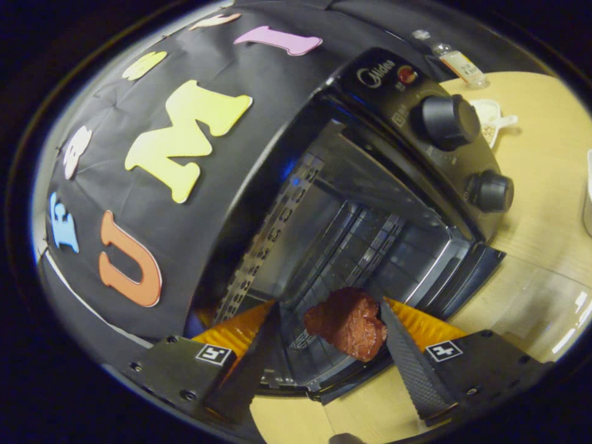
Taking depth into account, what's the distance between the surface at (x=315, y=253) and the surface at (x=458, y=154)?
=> roughly 26.0 cm
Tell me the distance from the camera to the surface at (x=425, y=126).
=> roughly 6.4 cm
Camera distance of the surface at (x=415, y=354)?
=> roughly 5.9 cm
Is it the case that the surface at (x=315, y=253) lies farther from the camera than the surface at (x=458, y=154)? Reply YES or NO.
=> YES
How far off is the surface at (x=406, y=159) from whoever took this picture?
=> roughly 7.6 cm
